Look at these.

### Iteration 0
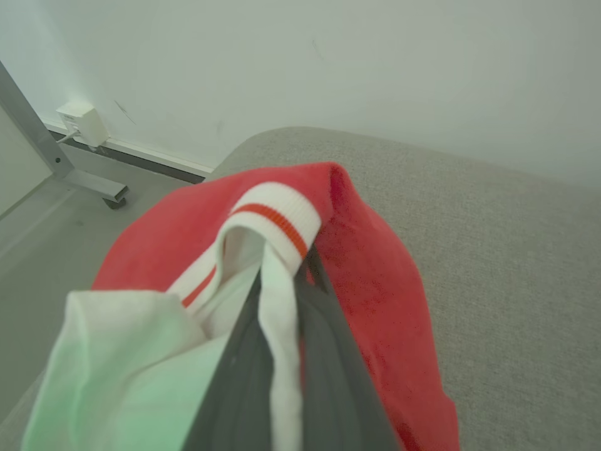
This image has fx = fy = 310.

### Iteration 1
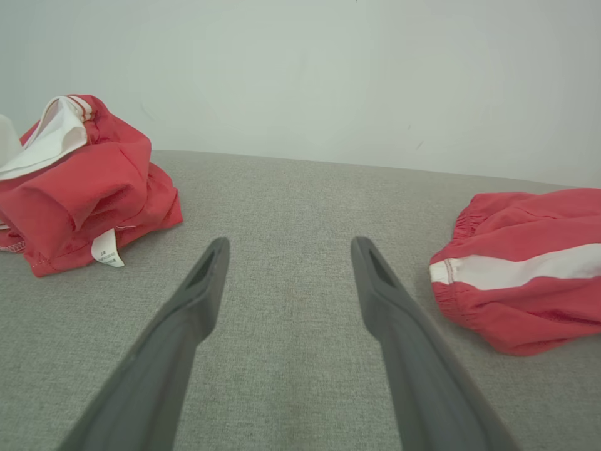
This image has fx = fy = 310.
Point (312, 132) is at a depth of 67 centimeters.

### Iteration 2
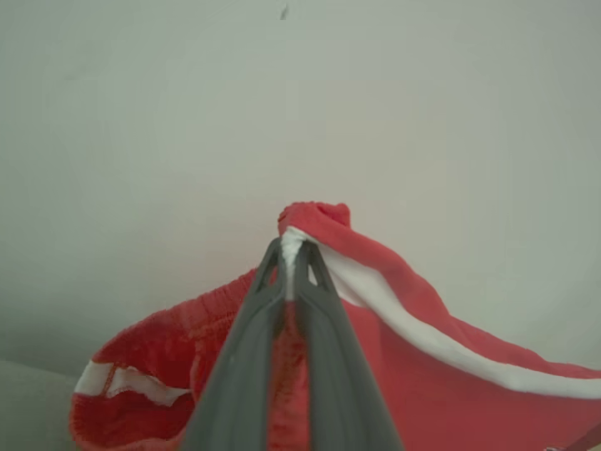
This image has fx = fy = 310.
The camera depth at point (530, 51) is 30 centimeters.
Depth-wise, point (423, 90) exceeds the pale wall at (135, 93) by 7 centimeters.
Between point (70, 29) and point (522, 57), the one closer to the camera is point (70, 29).
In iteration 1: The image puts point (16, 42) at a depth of 58 centimeters.
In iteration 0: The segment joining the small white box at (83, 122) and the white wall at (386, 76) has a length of 74 centimeters.
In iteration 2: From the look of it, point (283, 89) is 25 centimeters from the camera.
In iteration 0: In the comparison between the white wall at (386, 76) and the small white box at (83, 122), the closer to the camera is the white wall.
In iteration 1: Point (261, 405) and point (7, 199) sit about 21 centimeters from each other.
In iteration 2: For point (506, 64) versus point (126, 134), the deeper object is point (506, 64).
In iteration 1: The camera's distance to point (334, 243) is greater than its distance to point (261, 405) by 12 centimeters.
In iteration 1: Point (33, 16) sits 56 centimeters from the camera.
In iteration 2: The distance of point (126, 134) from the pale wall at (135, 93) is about 3 centimeters.
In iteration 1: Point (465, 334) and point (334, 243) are 13 centimeters apart.
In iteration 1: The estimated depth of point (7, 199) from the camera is 19 centimeters.
